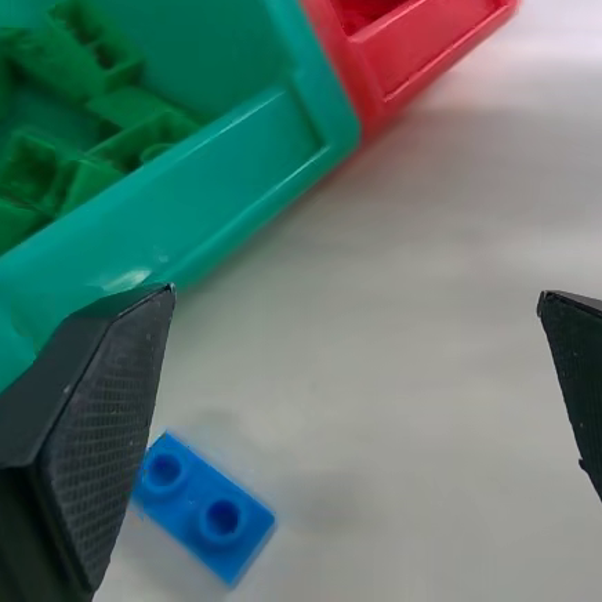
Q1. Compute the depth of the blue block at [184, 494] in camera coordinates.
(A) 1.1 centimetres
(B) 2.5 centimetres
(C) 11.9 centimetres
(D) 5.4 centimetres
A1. (C) 11.9 centimetres

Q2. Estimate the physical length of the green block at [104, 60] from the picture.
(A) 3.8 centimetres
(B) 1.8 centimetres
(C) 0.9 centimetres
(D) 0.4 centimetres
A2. (A) 3.8 centimetres

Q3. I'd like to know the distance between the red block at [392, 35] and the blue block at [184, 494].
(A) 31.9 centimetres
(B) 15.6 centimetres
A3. (B) 15.6 centimetres

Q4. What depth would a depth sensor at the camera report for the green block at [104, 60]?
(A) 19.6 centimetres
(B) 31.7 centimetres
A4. (A) 19.6 centimetres

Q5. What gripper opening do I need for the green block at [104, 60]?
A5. 2.2 centimetres.

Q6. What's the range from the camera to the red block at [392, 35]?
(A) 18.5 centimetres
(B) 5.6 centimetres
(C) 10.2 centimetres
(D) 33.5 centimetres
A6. (A) 18.5 centimetres

